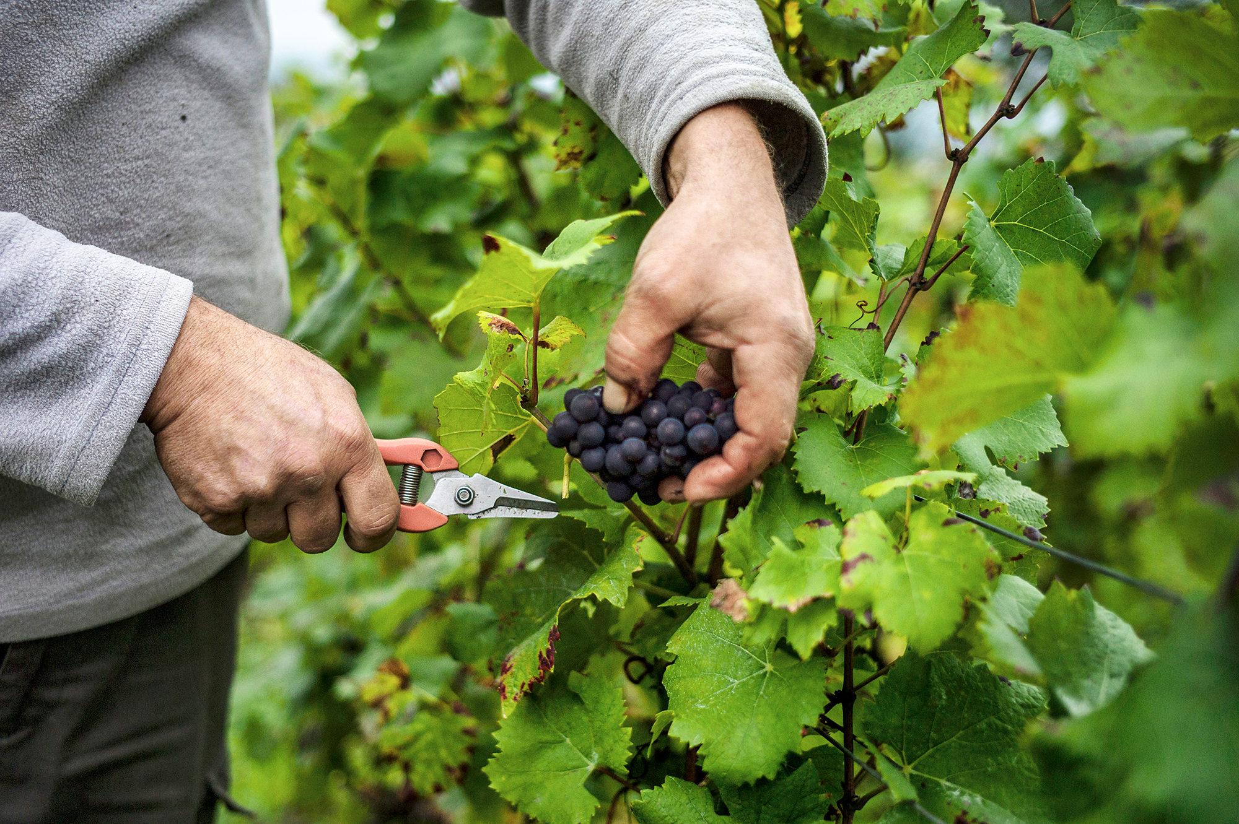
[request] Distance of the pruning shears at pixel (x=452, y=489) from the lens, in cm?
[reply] 55.8cm
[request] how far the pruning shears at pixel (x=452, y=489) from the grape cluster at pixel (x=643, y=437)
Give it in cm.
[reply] 14.9cm
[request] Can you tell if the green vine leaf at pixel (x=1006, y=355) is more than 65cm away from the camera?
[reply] no
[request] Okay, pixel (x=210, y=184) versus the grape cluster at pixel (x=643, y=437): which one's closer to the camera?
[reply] the grape cluster at pixel (x=643, y=437)
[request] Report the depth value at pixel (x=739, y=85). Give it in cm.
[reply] 47.3cm
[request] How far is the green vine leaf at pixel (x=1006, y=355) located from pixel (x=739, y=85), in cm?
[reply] 20.7cm
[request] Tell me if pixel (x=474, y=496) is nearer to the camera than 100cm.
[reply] yes
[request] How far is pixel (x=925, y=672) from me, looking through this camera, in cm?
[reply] 46.8cm
